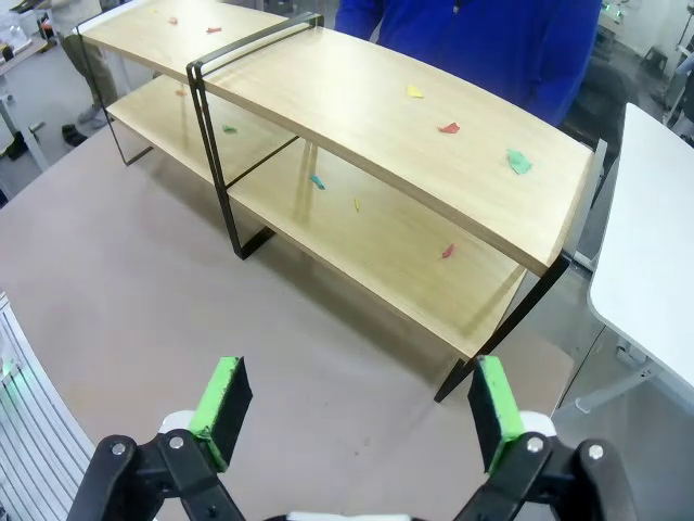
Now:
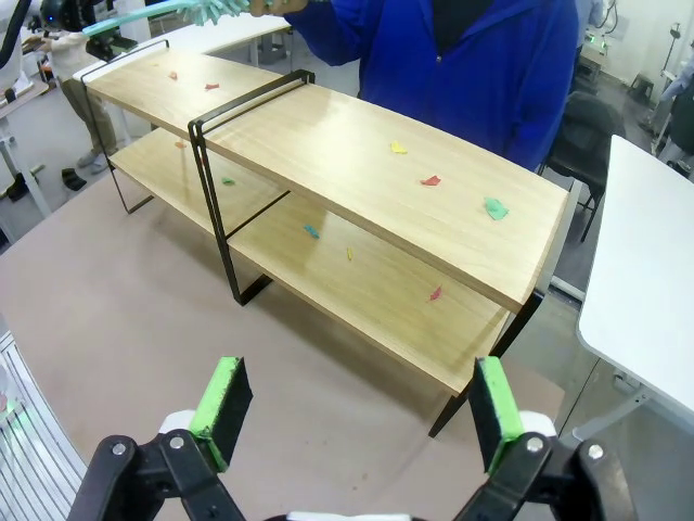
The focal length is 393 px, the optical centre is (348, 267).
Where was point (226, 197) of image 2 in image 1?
[226, 145]
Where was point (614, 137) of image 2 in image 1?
[628, 105]
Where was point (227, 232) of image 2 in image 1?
[227, 182]
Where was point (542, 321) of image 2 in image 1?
hidden
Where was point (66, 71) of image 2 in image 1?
[67, 26]
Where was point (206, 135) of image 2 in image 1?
[206, 77]
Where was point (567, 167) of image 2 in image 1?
[579, 133]
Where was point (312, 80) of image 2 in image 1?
[321, 23]
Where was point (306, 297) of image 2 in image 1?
[310, 251]
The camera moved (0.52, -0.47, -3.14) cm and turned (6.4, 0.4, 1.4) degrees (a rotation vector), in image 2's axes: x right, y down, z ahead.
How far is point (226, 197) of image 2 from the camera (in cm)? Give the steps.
Match in image 1: (226, 145)
Lens distortion: too large to triangulate
Depth ≈ 63.9 cm
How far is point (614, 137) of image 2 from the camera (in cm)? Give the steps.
Match in image 1: (628, 105)
Lens distortion: too large to triangulate
Depth ≈ 131.9 cm
